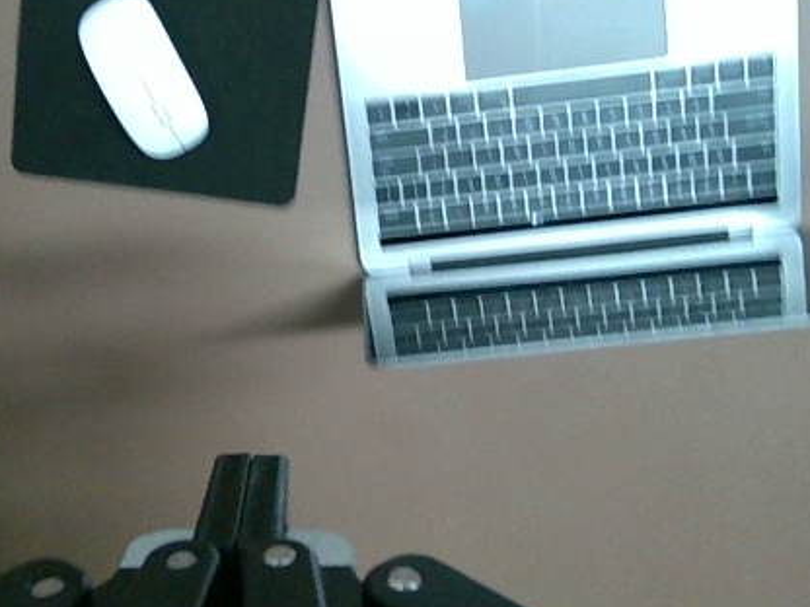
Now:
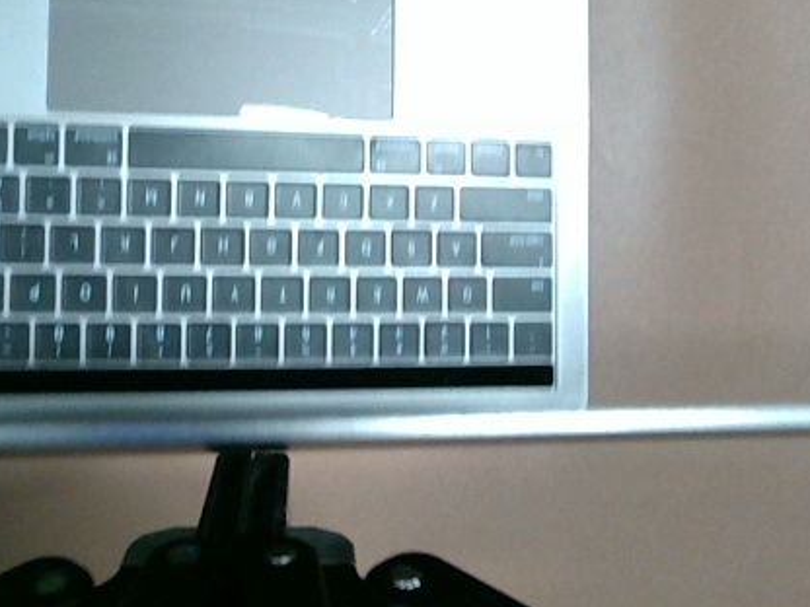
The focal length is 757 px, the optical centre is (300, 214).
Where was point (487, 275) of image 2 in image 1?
[732, 142]
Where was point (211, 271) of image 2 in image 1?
[565, 160]
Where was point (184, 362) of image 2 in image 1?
[554, 211]
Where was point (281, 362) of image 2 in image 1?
[611, 206]
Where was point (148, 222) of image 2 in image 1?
[528, 136]
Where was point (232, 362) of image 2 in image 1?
[582, 208]
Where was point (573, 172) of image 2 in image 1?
[787, 70]
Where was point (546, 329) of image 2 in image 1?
[772, 170]
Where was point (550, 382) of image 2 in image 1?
[776, 200]
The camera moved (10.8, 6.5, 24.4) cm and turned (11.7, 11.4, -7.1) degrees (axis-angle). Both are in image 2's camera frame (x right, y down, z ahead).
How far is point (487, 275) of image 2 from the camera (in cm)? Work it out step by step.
Same point in image 1: (732, 142)
Lens distortion: small
With the camera's turn undone = (732, 142) rotated by (-11.7, -11.4, 7.1) degrees = (549, 338)
Parallax in y = 338 - 275 = 63 px
Pixels from centre = 338 - 214 = 124 px
Depth = (focal length * move down - pixels from centre * move ahead) / parallax = (757 * 6.5 - 124 * 24.4) / 63 = (4920.5 - 3025.6) / 63 = 1894.9 / 63 = 30.1 cm
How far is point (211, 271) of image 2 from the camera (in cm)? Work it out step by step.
Same point in image 1: (565, 160)
Lens distortion: small
With the camera's turn undone = (565, 160) rotated by (-11.7, -11.4, 7.1) degrees = (402, 337)
Parallax in x = 402 - 211 = 191 px
Pixels from centre = 402 - 300 = 102 px
Depth = (focal length * move right - pixels from centre * move ahead) / parallax = (757 * 10.8 - 102 * 24.4) / 191 = (8175.6 - 2488.8) / 191 = 5686.8 / 191 = 29.8 cm
